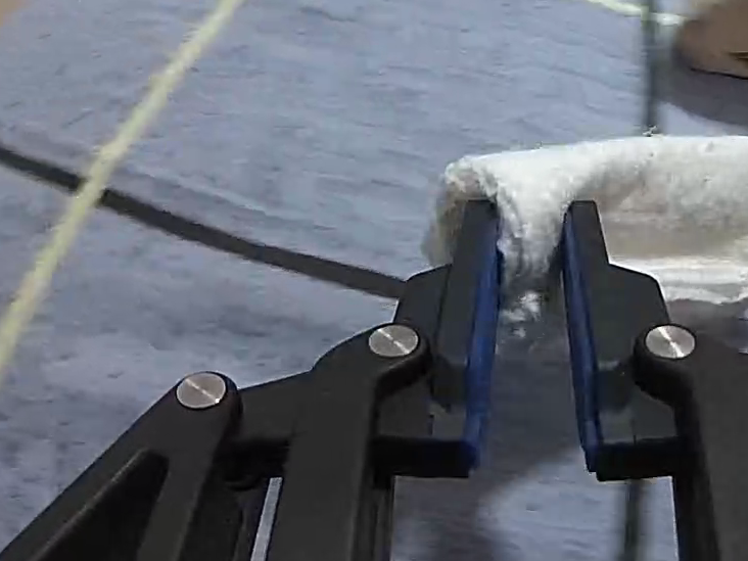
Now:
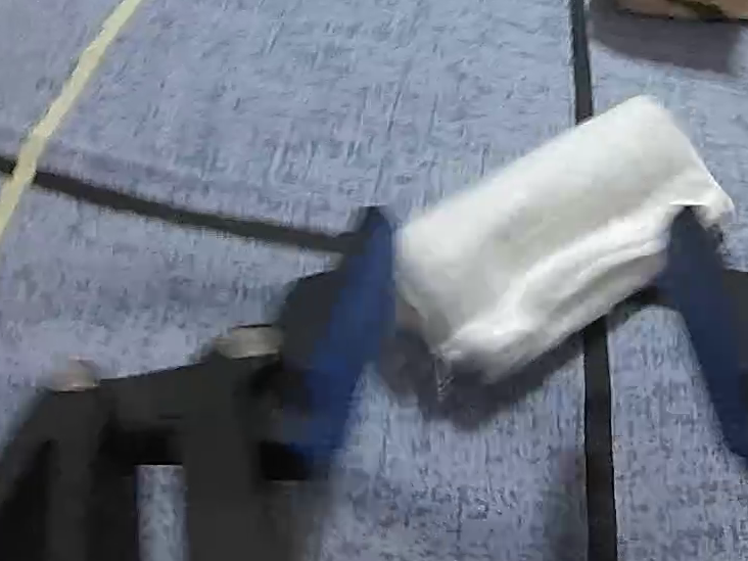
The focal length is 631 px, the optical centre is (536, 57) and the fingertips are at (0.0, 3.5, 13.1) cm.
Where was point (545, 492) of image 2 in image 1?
[577, 541]
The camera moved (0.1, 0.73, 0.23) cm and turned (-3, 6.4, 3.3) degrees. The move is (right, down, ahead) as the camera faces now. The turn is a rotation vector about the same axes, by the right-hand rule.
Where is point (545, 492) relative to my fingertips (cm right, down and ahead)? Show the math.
Match in image 1: (577, 541)
Lens distortion: too large to triangulate
Estimated depth ≈ 11.8 cm
Right of the camera ≈ 0.2 cm
Down from the camera ≈ 9.8 cm
Offset = (right, down, depth) - fingertips = (0.2, 9.8, 11.8) - (0.0, 3.5, 13.1) = (0.2, 6.3, -1.3) cm
Would closing now pinch that exact spot? no
